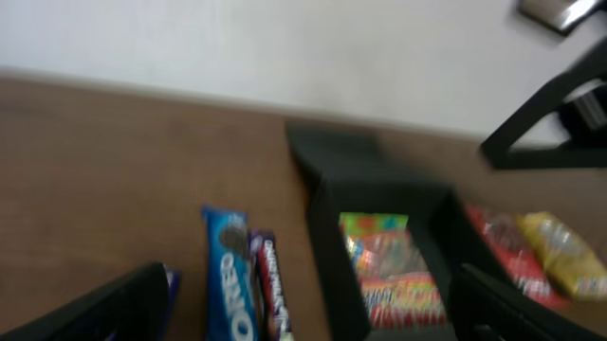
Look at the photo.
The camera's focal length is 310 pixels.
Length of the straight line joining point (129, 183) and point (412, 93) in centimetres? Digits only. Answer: 58.0
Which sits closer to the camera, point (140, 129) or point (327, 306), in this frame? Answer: point (327, 306)
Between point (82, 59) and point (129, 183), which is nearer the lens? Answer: point (129, 183)
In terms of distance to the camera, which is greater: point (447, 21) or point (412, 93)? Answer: point (412, 93)
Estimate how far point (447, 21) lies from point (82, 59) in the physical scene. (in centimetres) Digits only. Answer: 66.1
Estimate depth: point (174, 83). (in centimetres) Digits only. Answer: 56.8
